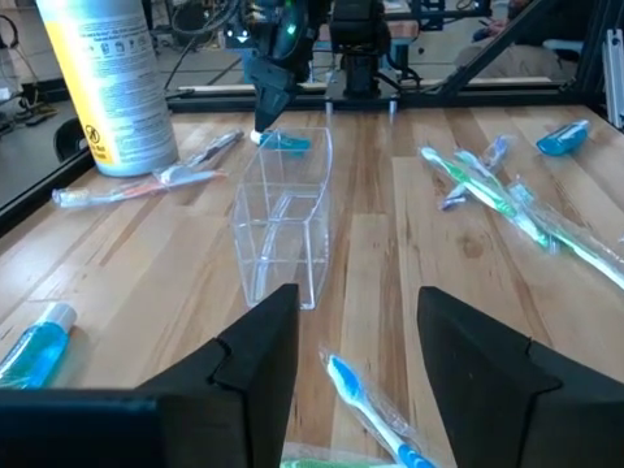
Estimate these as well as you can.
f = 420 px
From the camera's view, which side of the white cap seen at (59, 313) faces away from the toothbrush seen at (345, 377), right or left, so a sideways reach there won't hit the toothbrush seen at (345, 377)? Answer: left
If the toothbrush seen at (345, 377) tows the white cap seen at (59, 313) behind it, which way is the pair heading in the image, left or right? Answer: right
